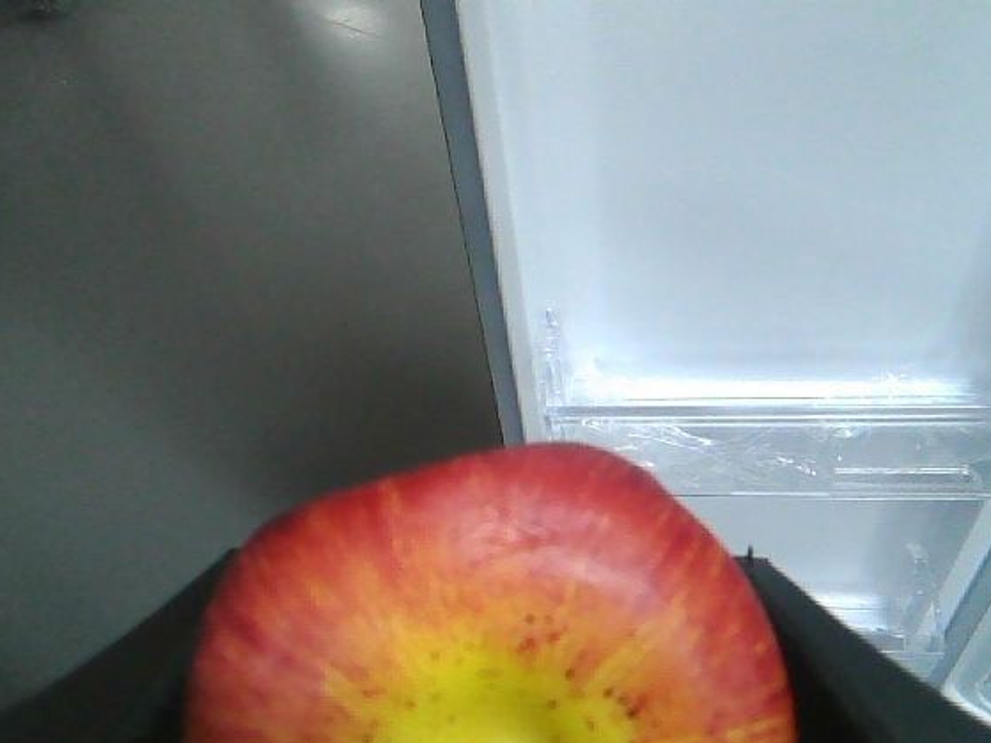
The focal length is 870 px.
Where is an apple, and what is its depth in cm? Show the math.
Position in the image: (497, 648)
Endpoints: (199, 647), (777, 647)
Size in the image = 777 - 199 = 578 px
True size ≈ 5.9 cm
Distance = focal length · true size / size in the image = 870 · 5.9 / 578 = 8.9 cm
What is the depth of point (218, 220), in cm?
193.0
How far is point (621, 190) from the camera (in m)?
0.444
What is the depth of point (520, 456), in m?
0.098
